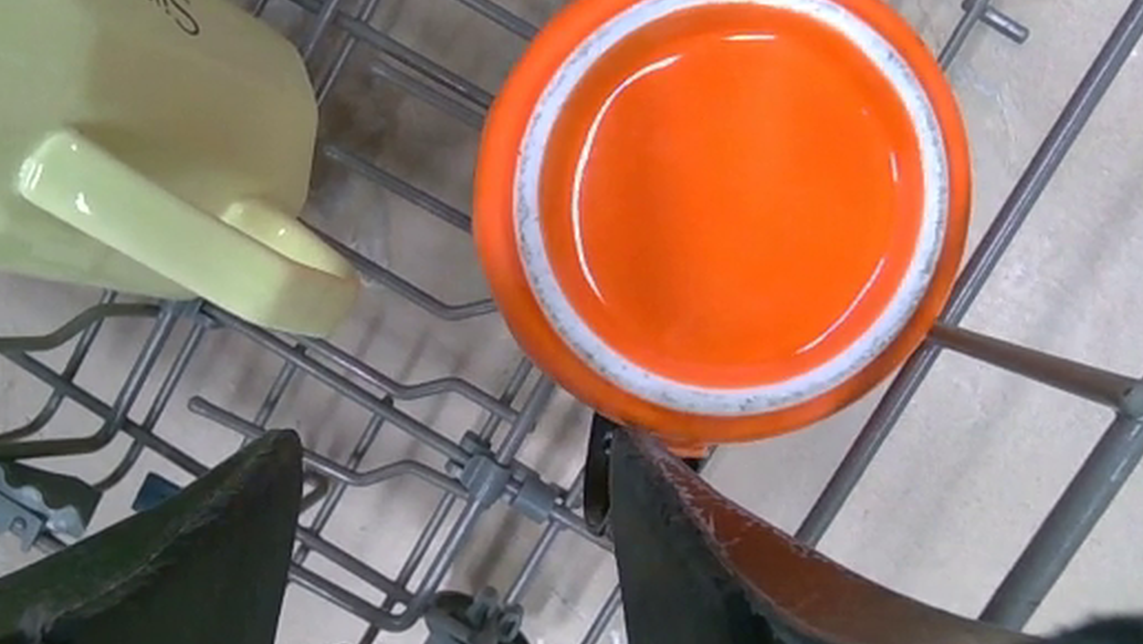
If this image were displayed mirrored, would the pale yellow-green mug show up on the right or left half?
right
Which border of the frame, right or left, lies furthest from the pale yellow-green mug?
right
